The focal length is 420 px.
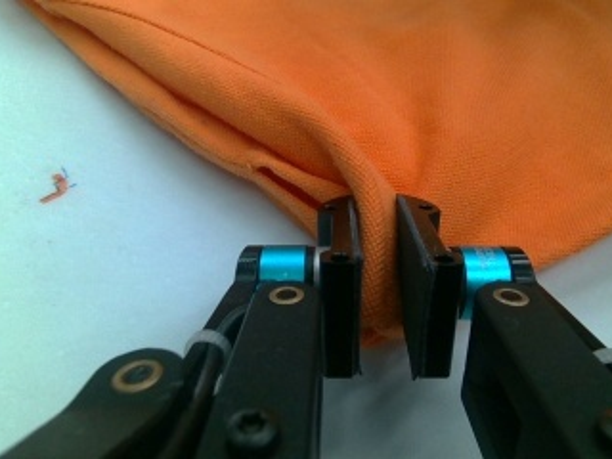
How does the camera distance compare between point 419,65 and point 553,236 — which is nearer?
point 553,236

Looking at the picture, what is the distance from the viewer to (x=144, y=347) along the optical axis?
0.330ft

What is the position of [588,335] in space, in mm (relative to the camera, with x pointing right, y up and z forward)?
(47, -18, 65)

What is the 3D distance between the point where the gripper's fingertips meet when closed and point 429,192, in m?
0.024

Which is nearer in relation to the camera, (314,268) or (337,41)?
(314,268)

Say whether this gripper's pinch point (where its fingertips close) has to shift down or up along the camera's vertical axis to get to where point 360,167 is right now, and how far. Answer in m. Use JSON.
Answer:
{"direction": "up", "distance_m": 0.022}

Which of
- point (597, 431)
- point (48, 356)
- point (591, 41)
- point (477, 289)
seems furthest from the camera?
point (591, 41)

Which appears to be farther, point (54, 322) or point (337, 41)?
point (337, 41)

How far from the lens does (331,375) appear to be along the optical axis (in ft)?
0.285

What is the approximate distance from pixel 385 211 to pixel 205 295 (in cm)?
5.1

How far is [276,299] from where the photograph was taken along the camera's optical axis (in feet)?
0.230

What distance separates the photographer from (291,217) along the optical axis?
0.113 meters

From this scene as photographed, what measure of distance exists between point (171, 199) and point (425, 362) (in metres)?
0.087

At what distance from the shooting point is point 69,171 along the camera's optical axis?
0.133m

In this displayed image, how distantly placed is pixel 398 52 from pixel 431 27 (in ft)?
0.078

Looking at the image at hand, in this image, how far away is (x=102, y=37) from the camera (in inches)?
5.94

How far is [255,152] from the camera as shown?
4.50 inches

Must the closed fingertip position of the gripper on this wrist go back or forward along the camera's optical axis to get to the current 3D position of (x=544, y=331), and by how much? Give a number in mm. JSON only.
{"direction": "back", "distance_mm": 52}

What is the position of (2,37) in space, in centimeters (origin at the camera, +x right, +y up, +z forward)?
(-12.1, 7.7, 17.4)

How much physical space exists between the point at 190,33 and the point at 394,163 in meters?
0.087

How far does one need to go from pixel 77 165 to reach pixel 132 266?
0.146ft

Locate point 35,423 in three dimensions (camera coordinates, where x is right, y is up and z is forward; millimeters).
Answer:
(-56, -41, 90)

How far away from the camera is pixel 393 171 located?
4.71 inches

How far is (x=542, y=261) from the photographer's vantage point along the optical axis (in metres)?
0.104

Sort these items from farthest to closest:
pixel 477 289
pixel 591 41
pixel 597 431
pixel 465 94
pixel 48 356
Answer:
pixel 591 41 > pixel 465 94 > pixel 48 356 > pixel 477 289 > pixel 597 431

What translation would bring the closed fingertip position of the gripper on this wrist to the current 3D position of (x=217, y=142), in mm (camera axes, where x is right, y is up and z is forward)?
(-44, 31, 9)

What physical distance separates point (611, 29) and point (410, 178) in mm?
138
